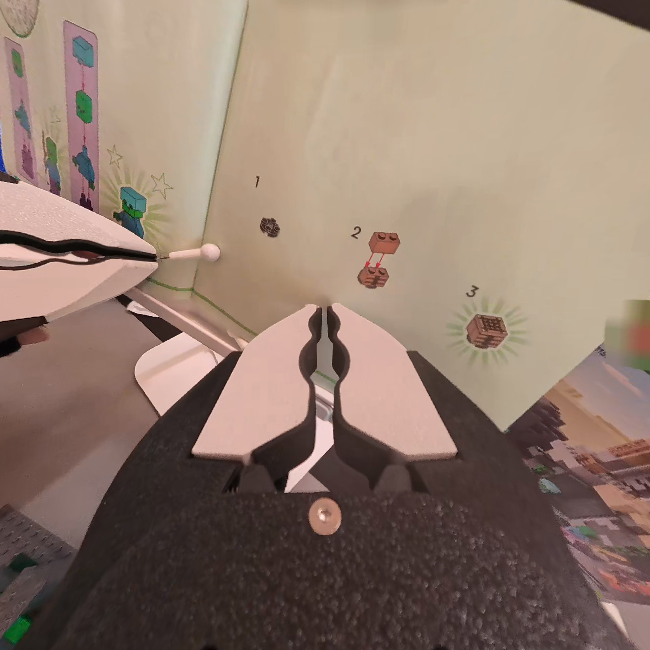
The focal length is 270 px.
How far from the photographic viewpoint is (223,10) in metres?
0.11

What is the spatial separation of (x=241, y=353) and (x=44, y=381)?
1.094ft

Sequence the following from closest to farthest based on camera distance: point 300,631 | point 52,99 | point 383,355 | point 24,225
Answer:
1. point 300,631
2. point 383,355
3. point 24,225
4. point 52,99

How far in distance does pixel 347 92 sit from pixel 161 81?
0.277 ft

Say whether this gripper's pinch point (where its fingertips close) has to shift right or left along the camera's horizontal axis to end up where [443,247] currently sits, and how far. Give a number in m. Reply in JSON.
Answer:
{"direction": "right", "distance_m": 0.051}

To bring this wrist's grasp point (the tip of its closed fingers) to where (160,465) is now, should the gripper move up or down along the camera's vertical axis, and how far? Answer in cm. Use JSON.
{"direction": "down", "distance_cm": 4.0}

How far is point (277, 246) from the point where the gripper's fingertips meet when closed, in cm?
4.1

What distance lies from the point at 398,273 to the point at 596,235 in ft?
0.23

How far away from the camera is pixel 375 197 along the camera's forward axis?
0.389ft

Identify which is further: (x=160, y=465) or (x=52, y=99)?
(x=52, y=99)

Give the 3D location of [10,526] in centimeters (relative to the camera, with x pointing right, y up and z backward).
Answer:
(-25.6, -16.4, -22.2)

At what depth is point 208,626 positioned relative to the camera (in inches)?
1.50

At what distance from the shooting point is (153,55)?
0.12 m

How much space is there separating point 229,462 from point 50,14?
0.23 metres

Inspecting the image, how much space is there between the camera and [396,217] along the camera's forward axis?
0.12 meters

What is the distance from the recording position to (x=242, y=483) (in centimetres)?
5.8

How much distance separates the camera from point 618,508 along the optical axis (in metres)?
0.20

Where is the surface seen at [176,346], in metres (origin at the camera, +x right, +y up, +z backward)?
(-0.183, -0.027, -0.337)

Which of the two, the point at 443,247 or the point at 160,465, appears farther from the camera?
the point at 443,247

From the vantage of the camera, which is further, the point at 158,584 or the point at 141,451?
the point at 141,451

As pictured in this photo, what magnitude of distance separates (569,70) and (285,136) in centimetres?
10.2

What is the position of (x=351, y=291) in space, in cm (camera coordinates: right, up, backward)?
(1.3, 1.7, -13.7)

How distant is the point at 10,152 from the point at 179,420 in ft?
0.85

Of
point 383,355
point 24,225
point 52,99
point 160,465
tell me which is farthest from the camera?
point 52,99

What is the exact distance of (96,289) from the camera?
13.3 cm

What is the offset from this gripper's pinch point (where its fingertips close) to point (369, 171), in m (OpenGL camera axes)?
(0.019, 0.057, 0.028)

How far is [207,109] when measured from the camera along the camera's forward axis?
12.7cm
